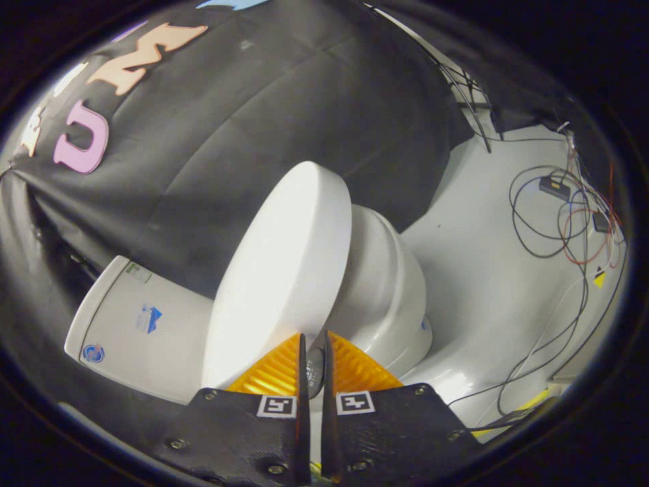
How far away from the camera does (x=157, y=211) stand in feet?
1.921

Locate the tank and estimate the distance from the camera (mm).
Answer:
[136, 325], 302 mm

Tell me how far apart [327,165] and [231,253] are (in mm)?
476

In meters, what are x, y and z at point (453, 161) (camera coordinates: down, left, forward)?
(-0.361, -0.493, 0.687)

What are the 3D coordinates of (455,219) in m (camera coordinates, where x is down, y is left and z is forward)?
(-0.083, -0.380, 0.561)

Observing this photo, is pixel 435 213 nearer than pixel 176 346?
No

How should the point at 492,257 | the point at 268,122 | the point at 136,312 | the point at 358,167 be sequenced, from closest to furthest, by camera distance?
the point at 136,312 → the point at 492,257 → the point at 268,122 → the point at 358,167

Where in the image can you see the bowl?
(387,291)

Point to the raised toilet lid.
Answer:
(278, 270)

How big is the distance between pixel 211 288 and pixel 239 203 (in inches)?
18.48

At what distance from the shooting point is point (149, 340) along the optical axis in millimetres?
301

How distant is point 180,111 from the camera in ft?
1.353

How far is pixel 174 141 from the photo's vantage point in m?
0.464

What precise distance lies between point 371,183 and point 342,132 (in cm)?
19.9

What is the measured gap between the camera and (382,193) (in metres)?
0.673

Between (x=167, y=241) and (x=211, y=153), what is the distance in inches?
15.98

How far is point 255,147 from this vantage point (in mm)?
529

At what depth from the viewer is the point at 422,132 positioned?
1.871 feet

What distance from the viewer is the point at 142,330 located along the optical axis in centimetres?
30.5

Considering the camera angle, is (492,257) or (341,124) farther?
(341,124)
